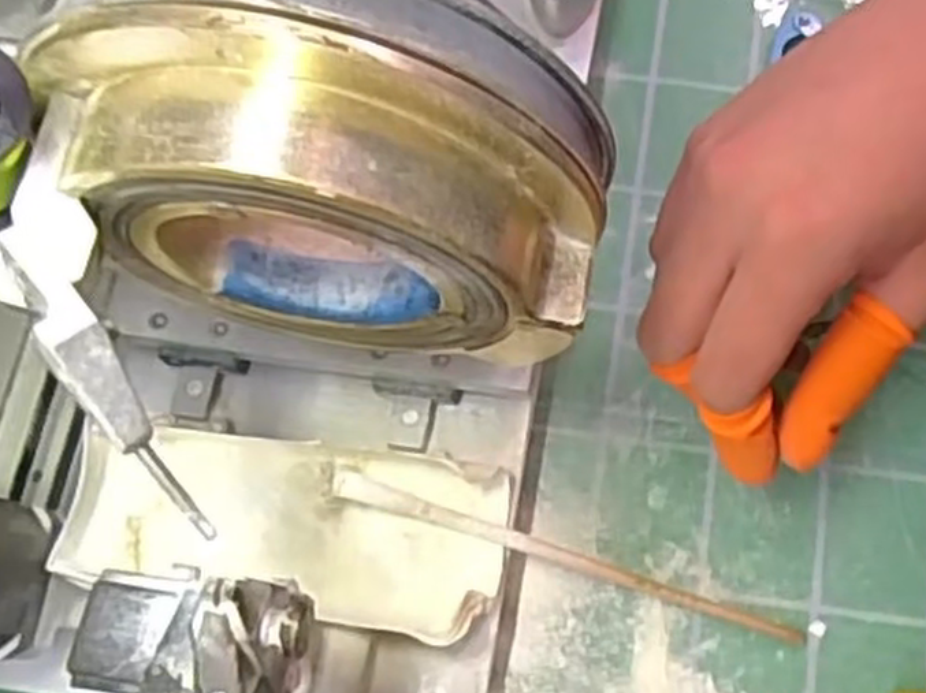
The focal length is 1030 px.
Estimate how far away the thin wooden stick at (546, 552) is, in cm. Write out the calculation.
Edge pixels: (331, 477), (806, 638)
Real span: about 16.0 cm
Span in pixels = sqrt((806 - 331)^2 + (638 - 477)^2) = 502 px
Depth = focal length * real span / span in pixels = 1030 * 16.0 / 502 = 32.8 cm
